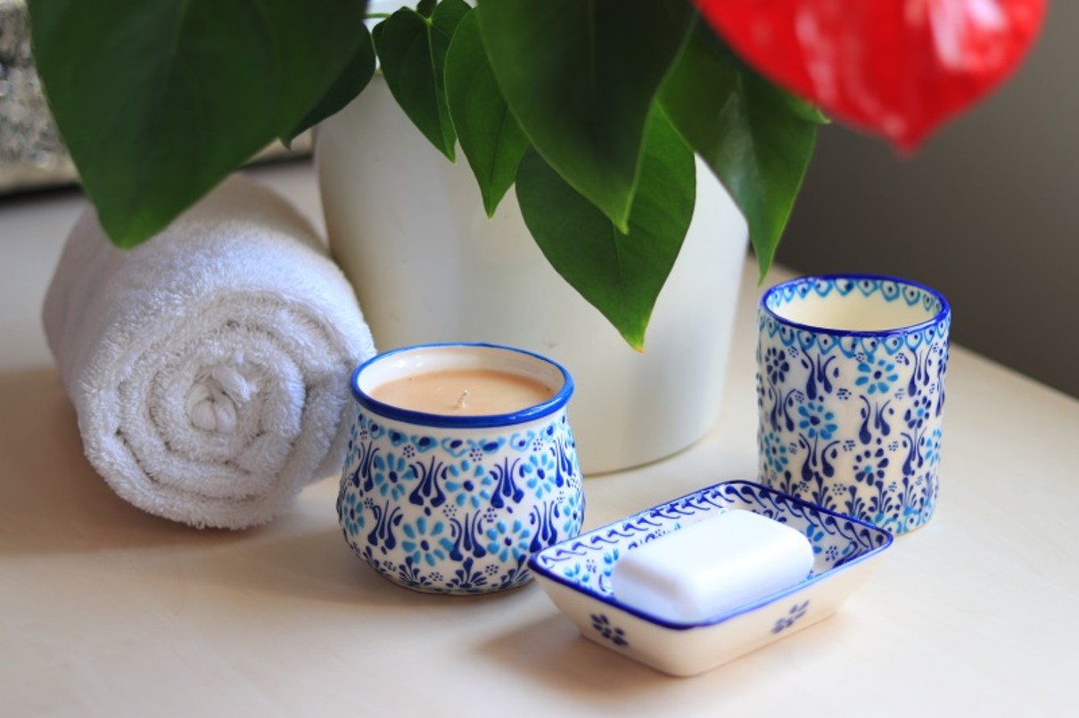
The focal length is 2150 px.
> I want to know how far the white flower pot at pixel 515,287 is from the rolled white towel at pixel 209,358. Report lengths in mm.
~135 mm
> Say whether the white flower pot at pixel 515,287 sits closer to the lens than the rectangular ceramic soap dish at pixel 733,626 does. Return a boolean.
false
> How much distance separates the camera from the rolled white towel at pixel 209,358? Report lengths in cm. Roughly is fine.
~87 cm
